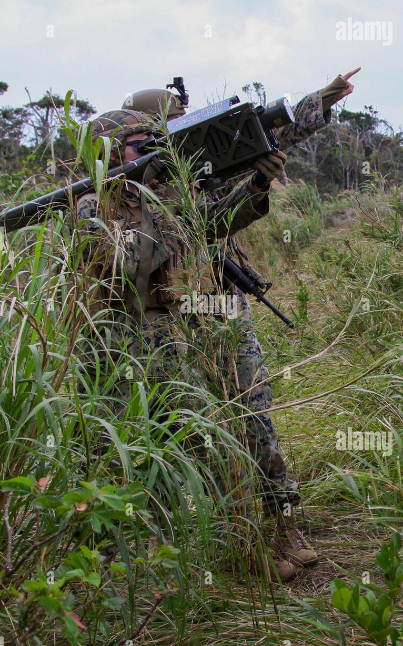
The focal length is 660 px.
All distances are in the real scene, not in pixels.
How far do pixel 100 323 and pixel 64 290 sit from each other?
0.19m

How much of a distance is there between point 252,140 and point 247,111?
126 mm

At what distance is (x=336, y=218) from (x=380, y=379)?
242 inches

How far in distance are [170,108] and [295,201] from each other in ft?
17.7

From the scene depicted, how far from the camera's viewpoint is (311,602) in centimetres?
215

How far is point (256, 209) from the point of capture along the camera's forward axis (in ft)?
9.97

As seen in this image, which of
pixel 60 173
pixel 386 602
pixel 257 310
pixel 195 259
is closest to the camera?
pixel 386 602

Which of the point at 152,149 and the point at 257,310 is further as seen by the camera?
the point at 257,310

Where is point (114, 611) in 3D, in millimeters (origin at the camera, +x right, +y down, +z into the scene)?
(-266, 888, 2016)

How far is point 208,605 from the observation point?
6.75 ft

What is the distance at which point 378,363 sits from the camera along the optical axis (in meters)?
2.22

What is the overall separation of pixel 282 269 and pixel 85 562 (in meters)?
5.83

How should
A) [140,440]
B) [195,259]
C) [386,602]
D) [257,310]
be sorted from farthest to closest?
[257,310]
[195,259]
[140,440]
[386,602]

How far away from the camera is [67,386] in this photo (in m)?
2.26

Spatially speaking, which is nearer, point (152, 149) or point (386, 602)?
point (386, 602)

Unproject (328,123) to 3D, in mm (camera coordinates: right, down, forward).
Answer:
(648, -1023, 3367)

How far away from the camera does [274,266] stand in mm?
7162

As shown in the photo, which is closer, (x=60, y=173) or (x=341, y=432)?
(x=341, y=432)

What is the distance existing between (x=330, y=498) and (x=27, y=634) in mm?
1883

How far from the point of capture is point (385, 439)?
2402mm

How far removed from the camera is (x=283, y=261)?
7271 mm

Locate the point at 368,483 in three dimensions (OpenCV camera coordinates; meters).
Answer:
(0.59, 0.56, 2.30)

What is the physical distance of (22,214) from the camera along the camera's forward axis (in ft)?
9.05
